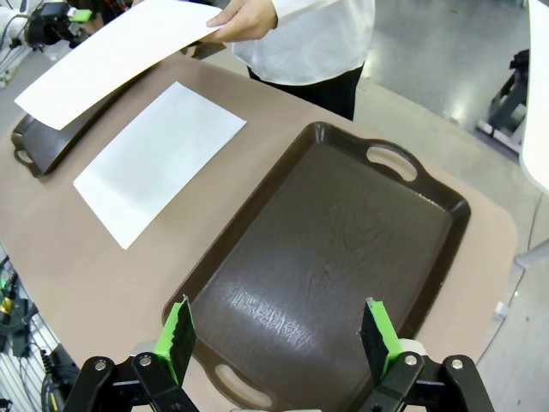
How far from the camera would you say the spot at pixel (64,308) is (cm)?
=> 42.0 cm
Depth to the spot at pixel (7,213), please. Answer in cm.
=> 51.8 cm
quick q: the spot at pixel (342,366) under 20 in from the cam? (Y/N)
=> Y
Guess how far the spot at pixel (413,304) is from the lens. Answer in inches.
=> 14.7 in
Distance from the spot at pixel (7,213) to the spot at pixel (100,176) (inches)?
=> 11.6 in
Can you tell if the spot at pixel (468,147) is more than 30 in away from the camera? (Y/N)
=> Y
